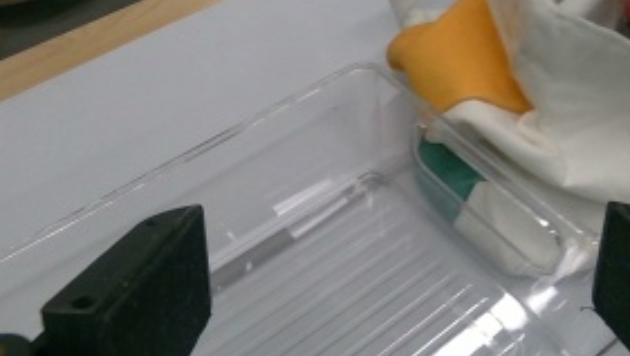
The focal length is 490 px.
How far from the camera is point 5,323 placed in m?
0.258

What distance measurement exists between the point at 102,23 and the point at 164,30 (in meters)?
0.096

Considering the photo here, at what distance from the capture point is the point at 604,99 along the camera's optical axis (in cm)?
19.4

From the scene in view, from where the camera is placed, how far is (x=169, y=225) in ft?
0.298

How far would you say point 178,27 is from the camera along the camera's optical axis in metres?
0.415

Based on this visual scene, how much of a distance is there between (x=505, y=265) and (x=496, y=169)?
0.046 metres

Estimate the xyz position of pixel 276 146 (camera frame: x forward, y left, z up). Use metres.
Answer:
(0.311, 0.023, 0.019)

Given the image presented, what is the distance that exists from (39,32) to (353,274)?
174.3 cm

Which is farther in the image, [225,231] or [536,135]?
[225,231]

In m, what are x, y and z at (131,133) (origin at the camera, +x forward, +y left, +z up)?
(0.339, 0.123, 0.030)

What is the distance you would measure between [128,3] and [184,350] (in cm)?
181.2

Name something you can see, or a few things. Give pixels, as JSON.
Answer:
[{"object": "clear plastic tray", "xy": [348, 303]}]

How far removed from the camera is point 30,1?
177.8 centimetres

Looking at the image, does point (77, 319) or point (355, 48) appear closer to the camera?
point (77, 319)

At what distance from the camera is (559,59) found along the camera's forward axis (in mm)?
190

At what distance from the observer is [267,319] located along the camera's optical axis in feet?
0.772

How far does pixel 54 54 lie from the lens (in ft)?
1.465

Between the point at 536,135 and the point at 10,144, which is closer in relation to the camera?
the point at 536,135
